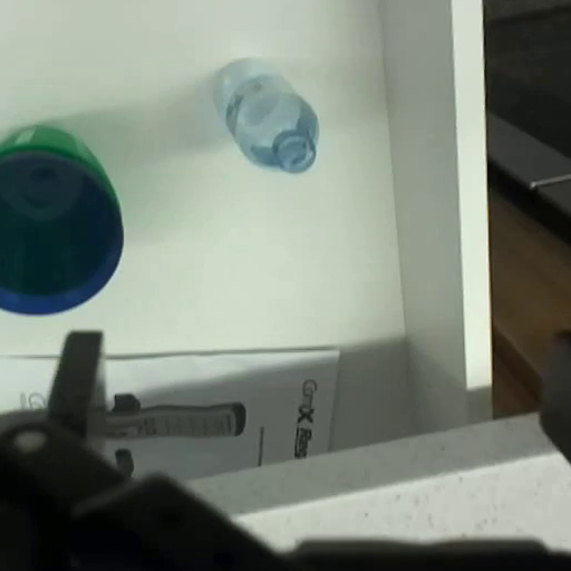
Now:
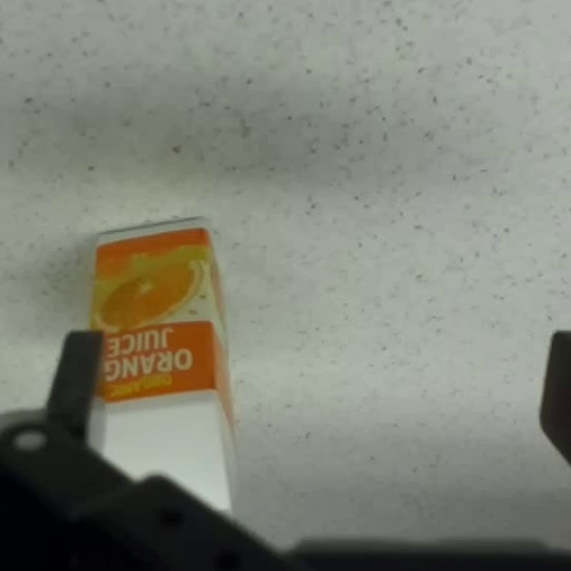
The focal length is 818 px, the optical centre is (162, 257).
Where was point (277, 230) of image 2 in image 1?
out of view
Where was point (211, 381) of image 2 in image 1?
out of view
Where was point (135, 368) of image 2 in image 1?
out of view
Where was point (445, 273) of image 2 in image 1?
out of view
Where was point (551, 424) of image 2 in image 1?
on the gripper
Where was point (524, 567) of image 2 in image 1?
on the gripper
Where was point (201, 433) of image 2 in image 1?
out of view
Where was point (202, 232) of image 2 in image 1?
out of view
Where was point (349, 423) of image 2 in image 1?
out of view
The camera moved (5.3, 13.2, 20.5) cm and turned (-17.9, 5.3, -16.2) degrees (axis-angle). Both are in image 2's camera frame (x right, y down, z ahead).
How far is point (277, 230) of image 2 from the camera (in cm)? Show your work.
In image 1: out of view, so can't triangulate
Estimated depth ≈ 28.1 cm
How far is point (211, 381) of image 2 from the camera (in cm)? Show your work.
In image 1: out of view, so can't triangulate
Estimated depth ≈ 22.6 cm
